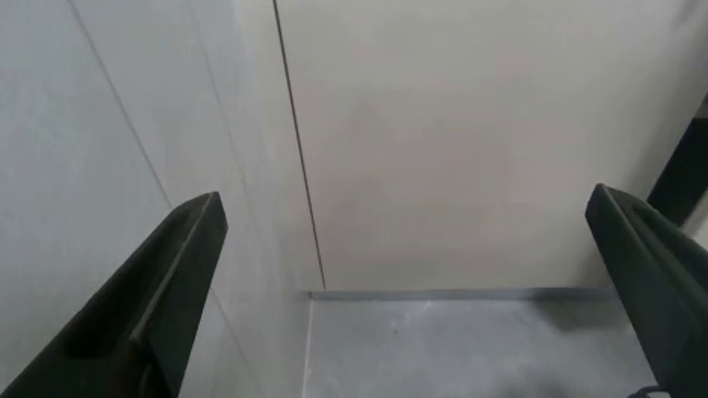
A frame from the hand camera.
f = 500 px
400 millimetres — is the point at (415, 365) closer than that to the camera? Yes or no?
no
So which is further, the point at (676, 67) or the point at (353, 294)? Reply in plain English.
I think the point at (353, 294).
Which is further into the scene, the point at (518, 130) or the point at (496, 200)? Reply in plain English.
The point at (496, 200) is farther.
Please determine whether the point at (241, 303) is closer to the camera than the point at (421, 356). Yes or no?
yes
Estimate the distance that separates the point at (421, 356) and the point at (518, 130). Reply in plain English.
Approximately 390 millimetres.
